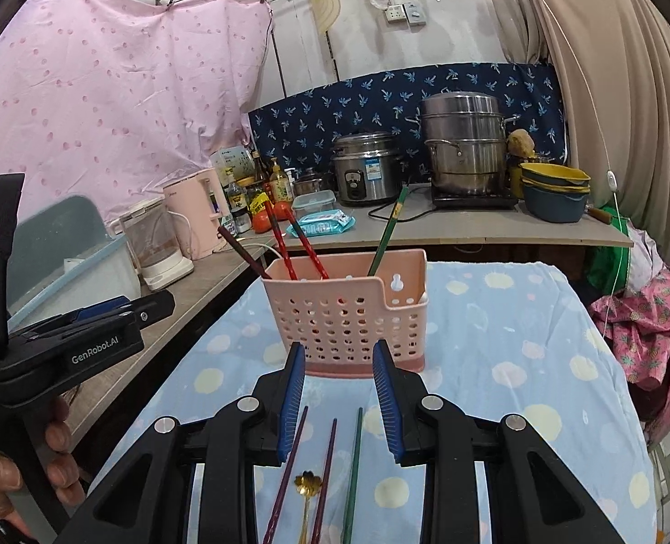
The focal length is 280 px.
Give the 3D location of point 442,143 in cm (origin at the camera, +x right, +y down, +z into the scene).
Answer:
(31.7, -38.6, 73.6)

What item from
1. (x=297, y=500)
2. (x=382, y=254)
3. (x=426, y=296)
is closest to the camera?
(x=297, y=500)

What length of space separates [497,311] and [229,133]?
1.28 m

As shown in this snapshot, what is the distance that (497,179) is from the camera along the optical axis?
0.75m

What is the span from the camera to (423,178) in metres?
1.18

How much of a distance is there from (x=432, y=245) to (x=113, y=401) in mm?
756

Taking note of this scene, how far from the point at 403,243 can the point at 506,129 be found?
0.64 meters

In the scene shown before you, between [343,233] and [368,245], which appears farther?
[343,233]

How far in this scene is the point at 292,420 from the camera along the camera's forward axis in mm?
82

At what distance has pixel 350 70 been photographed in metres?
1.08

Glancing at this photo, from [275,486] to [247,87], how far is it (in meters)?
1.48

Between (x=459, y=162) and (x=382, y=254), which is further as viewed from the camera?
(x=459, y=162)

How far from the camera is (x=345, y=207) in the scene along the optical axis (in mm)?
1026

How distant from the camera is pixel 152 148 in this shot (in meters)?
0.74

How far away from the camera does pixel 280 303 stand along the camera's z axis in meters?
0.32

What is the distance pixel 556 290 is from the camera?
16.24 inches

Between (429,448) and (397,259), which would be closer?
(429,448)

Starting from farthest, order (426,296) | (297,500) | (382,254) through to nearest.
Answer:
(382,254), (426,296), (297,500)

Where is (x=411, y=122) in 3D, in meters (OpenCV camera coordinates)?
(0.318, -0.630, 1.030)

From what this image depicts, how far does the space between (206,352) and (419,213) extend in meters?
0.70

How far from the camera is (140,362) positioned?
0.38 metres

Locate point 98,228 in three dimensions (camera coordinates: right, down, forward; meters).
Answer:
(-0.569, -0.110, 0.492)

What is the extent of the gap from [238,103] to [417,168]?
880 mm
